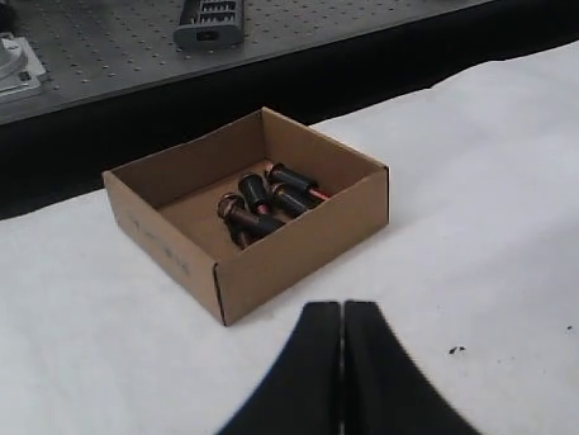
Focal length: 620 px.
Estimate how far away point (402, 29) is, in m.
0.675
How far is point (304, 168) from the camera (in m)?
0.505
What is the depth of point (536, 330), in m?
0.365
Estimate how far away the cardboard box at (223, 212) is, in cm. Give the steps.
Physical size ~ 15.3 cm
Edge pixels: (153, 258), (335, 142)
Size in the image = sqrt((335 - 153)**2 + (258 - 142)**2) = 216 px
Distance from the camera = focal length * physical size / size in the image = 620 * 15.3 / 216 = 43.9 cm
